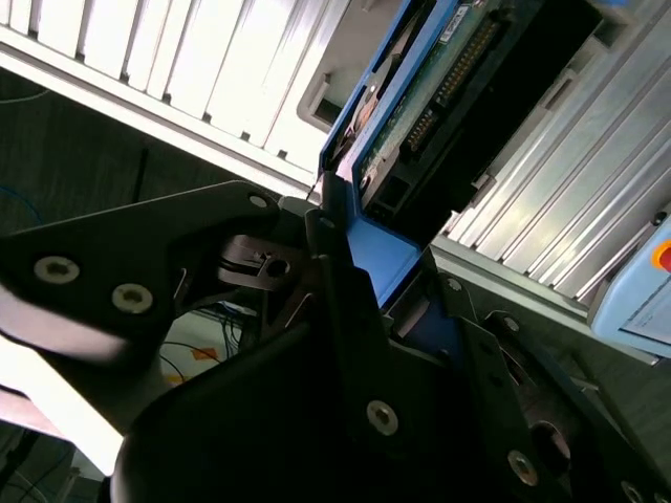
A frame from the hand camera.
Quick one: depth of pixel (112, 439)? I'd estimate 6 cm.
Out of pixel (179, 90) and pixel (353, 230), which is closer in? Pixel (353, 230), it seems.
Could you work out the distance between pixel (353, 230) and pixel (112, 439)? Close to 8 cm.
